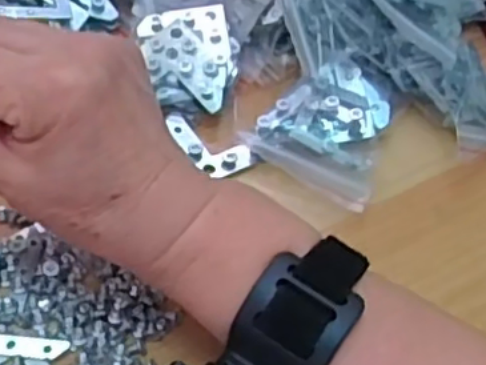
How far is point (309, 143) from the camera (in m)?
0.371
